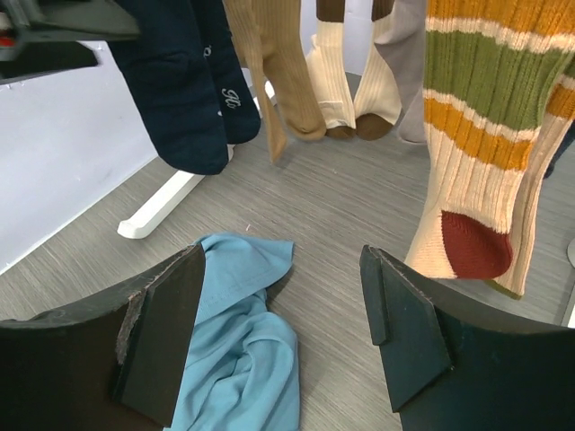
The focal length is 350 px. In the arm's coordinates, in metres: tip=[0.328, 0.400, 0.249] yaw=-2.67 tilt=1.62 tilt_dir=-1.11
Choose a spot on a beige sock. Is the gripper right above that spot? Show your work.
Beige sock: pixel (324, 58)
Spot straight below the gripper: (330, 402)
Gap right in the image ≈ 0.034 m
Gap up in the image ≈ 0.371 m
Image right, in the arm's axes = (cos(yaw), sin(yaw)) = (cos(-2.67), sin(-2.67)) = (-0.891, -0.454)
Image up, in the arm's axes = (-sin(yaw), cos(yaw)) = (0.454, -0.891)
Move = gap right * image right + gap up * image up = 0.034 * (-0.891, -0.454) + 0.371 * (0.454, -0.891) = (0.138, -0.346) m
New position = tip + move = (0.328, 0.400) + (0.138, -0.346) = (0.466, 0.054) m
Length of the move = sqrt(0.138^2 + (-0.346)^2) = 0.373 m
Lined up (within 0.02 m)? 0.373 >= 0.02, so no
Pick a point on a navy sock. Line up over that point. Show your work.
Navy sock: pixel (164, 67)
Spot straight below the gripper: (330, 402)
Gap right in the image ≈ -0.108 m
Gap up in the image ≈ 0.215 m
Image right, in the arm's axes = (cos(yaw), sin(yaw)) = (cos(-2.67), sin(-2.67)) = (-0.891, -0.454)
Image up, in the arm's axes = (-sin(yaw), cos(yaw)) = (0.454, -0.891)
Move = gap right * image right + gap up * image up = -0.108 * (-0.891, -0.454) + 0.215 * (0.454, -0.891) = (0.194, -0.143) m
New position = tip + move = (0.328, 0.400) + (0.194, -0.143) = (0.522, 0.257) m
Length of the move = sqrt(0.194^2 + (-0.143)^2) = 0.241 m
Lined up already (within 0.02 m)? 0.241 >= 0.02, so no
